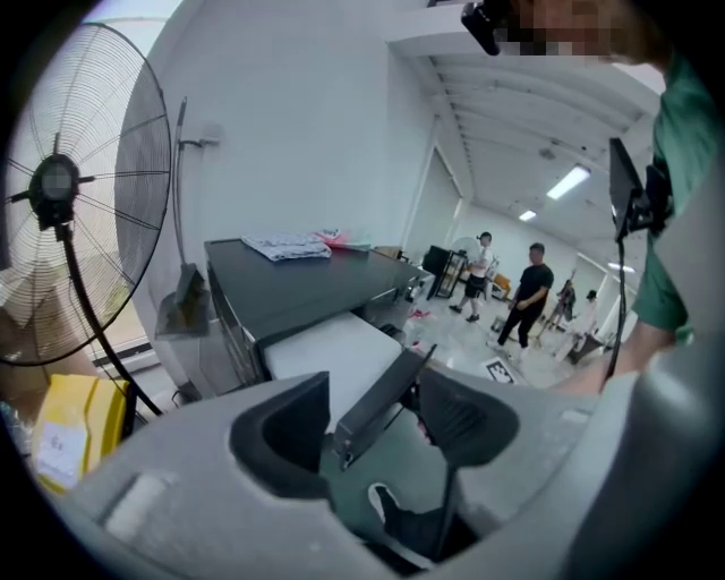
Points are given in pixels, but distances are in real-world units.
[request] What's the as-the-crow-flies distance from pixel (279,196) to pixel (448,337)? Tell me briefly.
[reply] About 2.76 m, straight-line.
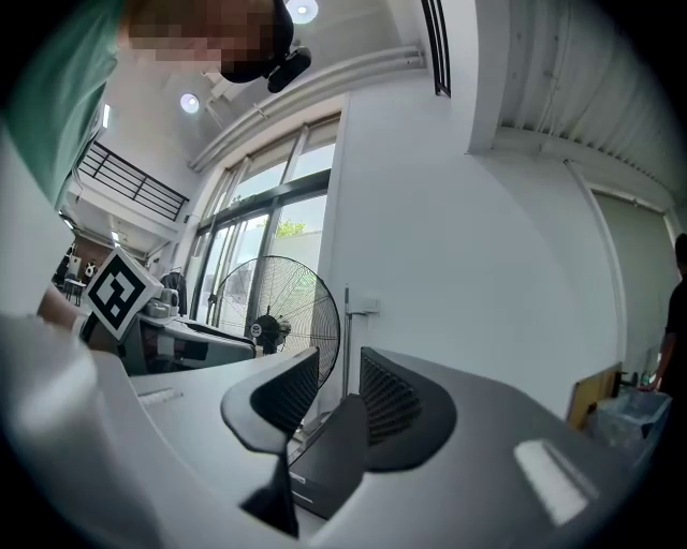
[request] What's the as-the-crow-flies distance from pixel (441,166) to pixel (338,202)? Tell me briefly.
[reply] About 0.87 m, straight-line.
